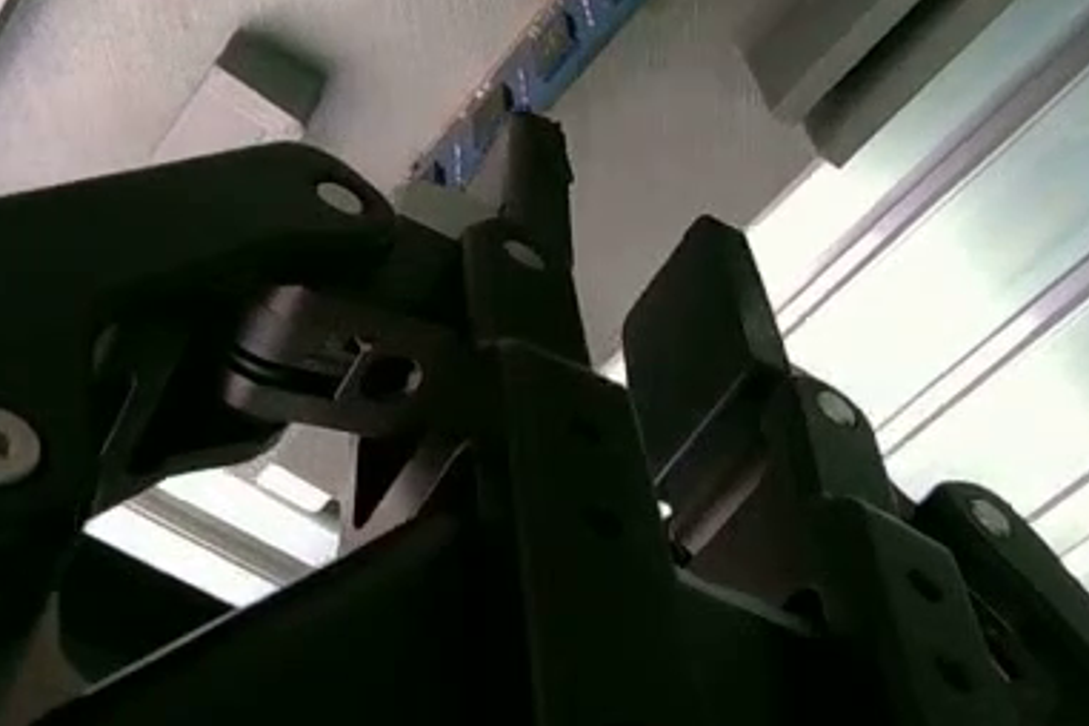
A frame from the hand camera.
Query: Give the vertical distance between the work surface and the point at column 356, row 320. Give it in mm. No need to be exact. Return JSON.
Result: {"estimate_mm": 89}
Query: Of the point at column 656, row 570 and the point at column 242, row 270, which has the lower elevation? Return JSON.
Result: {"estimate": "point at column 242, row 270"}
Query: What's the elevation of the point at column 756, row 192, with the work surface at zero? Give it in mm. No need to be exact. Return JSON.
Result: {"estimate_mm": 0}
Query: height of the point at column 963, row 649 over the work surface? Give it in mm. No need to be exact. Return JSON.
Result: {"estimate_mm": 117}
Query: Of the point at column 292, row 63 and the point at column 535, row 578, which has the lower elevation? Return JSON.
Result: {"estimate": "point at column 292, row 63"}
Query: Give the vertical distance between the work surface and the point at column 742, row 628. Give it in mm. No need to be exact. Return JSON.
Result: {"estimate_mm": 116}
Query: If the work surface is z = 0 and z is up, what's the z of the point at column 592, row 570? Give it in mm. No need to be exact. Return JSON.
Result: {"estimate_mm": 120}
